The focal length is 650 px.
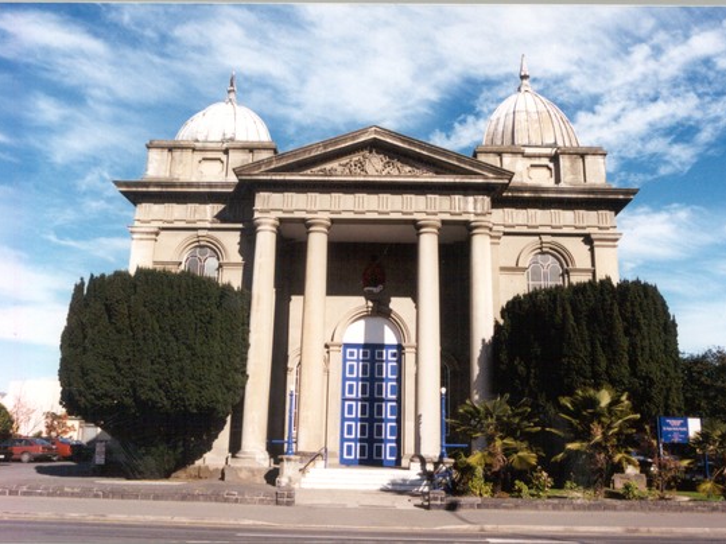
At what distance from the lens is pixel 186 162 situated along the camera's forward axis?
25.8 meters

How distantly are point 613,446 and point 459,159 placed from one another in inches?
419

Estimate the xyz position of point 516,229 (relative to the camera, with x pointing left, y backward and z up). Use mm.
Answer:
(-5829, -24906, 1613)

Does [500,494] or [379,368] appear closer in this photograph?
[500,494]

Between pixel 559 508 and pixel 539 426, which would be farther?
pixel 539 426

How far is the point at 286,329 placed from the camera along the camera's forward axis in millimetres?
25160

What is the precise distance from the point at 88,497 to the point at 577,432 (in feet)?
42.4

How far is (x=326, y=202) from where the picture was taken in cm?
2308

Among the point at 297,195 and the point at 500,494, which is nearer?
the point at 500,494

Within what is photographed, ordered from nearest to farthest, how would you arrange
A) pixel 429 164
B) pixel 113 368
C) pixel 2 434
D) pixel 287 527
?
pixel 287 527 → pixel 113 368 → pixel 429 164 → pixel 2 434

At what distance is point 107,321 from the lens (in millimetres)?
20238

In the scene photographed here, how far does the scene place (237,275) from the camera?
2471 centimetres

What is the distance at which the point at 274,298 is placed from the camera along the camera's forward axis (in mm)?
24701

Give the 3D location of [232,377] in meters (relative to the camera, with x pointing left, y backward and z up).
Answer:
(4.22, -21.02, -3.41)

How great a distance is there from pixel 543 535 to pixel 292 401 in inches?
381

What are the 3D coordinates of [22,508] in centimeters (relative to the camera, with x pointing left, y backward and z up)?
(724, -1377, -502)

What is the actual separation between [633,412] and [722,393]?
17.5 m

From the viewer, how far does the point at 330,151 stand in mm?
23094

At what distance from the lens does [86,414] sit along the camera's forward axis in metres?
19.7

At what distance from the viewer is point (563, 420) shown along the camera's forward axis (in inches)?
763

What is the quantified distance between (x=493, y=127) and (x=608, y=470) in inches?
681

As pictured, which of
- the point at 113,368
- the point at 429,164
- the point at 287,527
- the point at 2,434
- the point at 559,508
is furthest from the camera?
the point at 2,434

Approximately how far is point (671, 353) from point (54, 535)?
57.4ft
